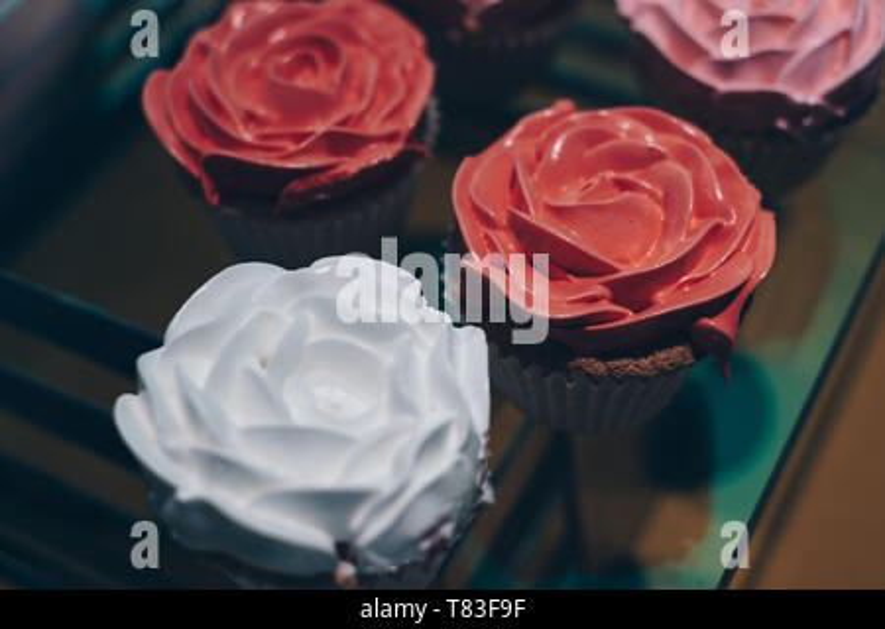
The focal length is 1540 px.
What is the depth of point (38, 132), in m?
0.43
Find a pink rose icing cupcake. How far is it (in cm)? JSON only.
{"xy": [610, 258], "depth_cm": 33.5}
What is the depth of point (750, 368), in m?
0.40
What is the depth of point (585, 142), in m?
0.35
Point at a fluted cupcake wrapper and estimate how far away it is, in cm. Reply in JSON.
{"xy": [323, 580], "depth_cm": 30.3}
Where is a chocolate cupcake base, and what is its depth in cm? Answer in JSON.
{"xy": [327, 217], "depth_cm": 36.4}
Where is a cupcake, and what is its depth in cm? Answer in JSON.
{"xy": [315, 425], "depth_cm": 29.9}
